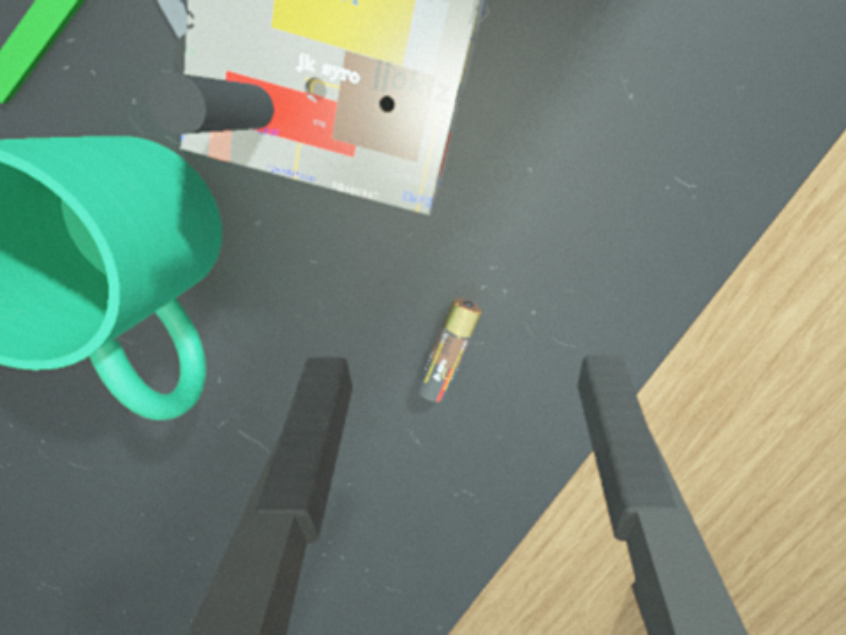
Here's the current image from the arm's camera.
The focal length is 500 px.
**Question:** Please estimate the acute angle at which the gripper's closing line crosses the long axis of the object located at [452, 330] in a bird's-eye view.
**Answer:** 68°

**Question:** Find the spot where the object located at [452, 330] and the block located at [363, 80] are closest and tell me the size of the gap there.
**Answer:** 5cm

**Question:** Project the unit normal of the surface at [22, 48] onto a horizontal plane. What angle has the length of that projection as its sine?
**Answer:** 0°

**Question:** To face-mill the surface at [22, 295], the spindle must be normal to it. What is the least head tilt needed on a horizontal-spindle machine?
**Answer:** 1°

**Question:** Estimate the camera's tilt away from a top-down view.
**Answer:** 23°

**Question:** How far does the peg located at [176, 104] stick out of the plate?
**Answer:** 4cm

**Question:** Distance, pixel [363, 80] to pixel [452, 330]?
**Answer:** 11cm

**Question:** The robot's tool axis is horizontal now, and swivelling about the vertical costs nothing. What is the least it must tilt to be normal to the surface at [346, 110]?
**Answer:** 90°

